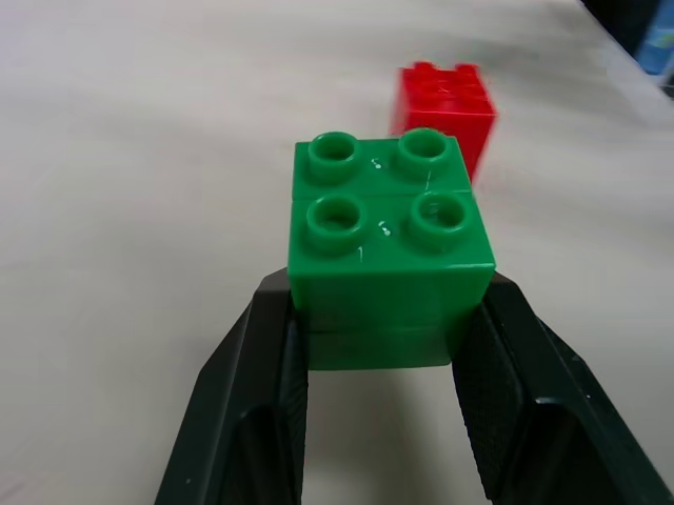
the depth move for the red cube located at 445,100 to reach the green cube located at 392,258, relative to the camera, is closer
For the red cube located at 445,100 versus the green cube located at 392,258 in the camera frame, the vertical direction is up.
